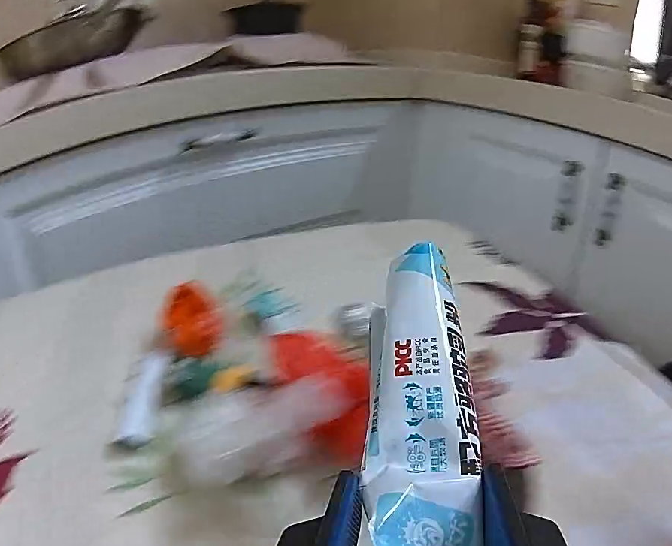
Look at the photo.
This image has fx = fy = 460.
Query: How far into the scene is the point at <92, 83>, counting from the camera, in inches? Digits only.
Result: 24.9
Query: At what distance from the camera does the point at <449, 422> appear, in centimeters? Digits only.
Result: 11.3
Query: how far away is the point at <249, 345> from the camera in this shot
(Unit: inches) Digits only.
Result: 12.2
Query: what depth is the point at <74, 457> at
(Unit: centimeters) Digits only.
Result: 21.8
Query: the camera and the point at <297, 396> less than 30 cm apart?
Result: yes
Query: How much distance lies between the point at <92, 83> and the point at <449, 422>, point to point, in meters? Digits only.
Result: 0.767
